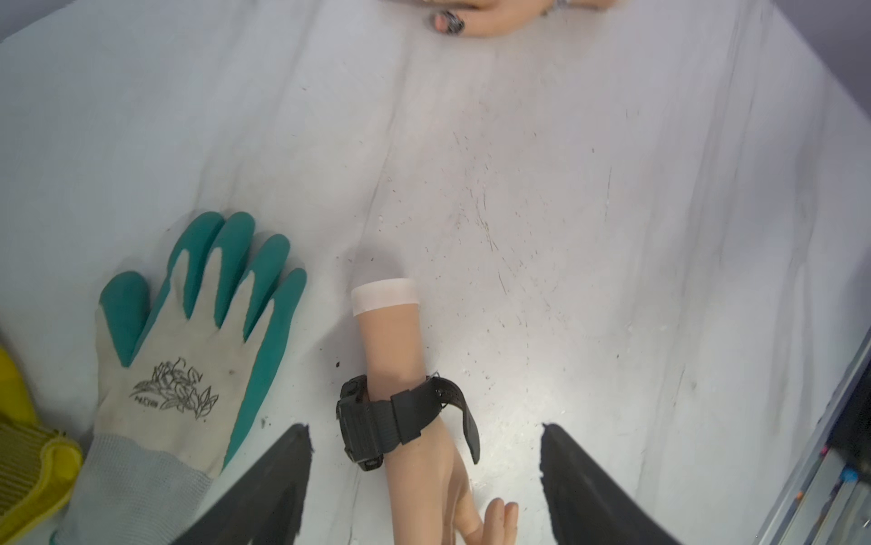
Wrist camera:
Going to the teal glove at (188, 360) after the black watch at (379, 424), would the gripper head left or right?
left
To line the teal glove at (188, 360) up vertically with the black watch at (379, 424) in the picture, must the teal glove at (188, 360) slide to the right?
yes
